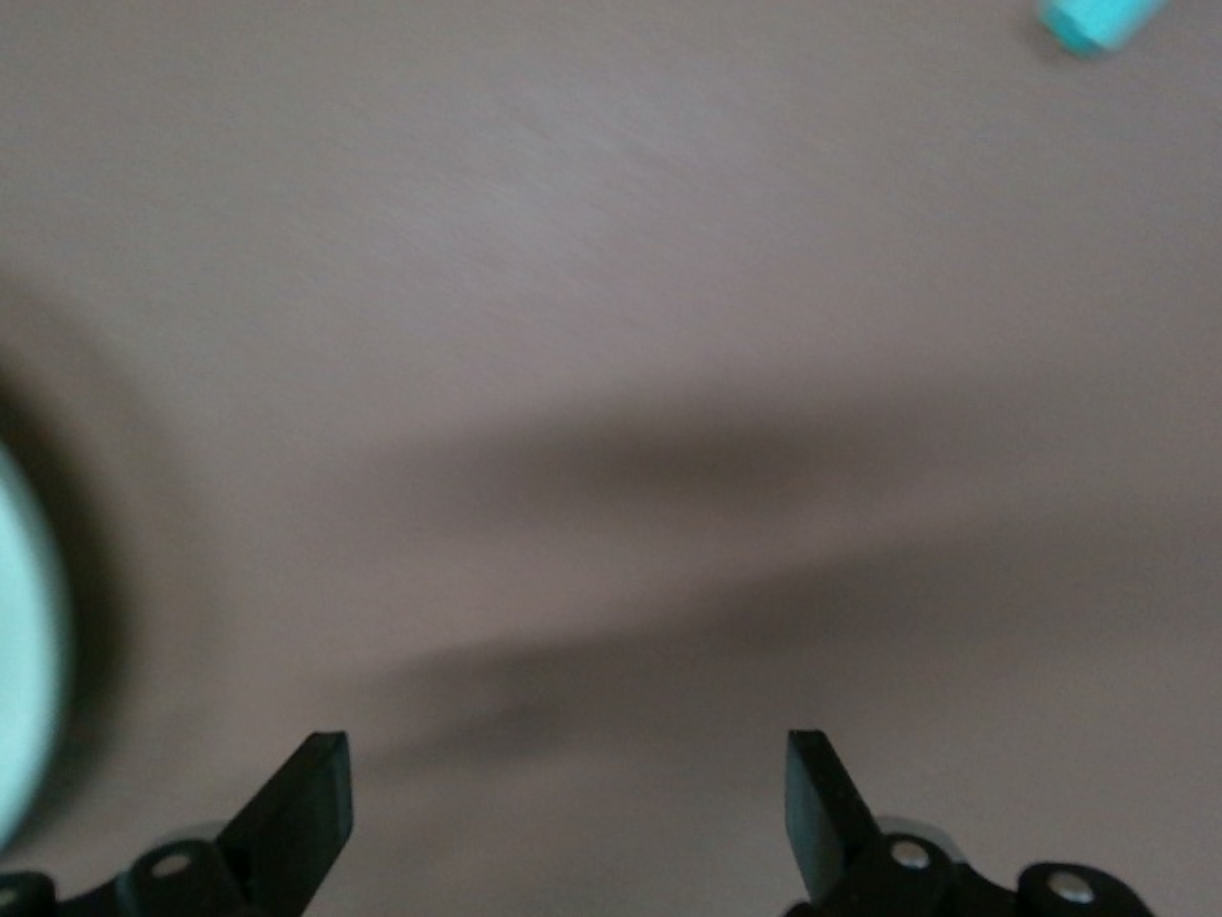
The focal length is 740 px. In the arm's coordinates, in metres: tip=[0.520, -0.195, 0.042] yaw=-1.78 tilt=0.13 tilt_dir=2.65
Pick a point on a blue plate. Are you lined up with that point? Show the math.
Blue plate: at (35, 650)
Where the gripper would land: (587, 645)
Offset right in the image ≈ -0.143 m
Offset up in the image ≈ 0.010 m
Image right, in the arm's axes = (cos(yaw), sin(yaw)) = (cos(-1.78), sin(-1.78)) = (-0.208, -0.978)
Image up, in the arm's axes = (-sin(yaw), cos(yaw)) = (0.978, -0.208)
Move = offset right · image right + offset up · image up = -0.143 · (-0.208, -0.978) + 0.010 · (0.978, -0.208) = (0.040, 0.138) m
Goal = tip + move = (0.520, -0.195) + (0.040, 0.138) = (0.560, -0.057) m
Length of the move = √(0.040² + 0.138²) = 0.144 m
Lined up (within 0.02 m)? 0.144 ≥ 0.02, so no
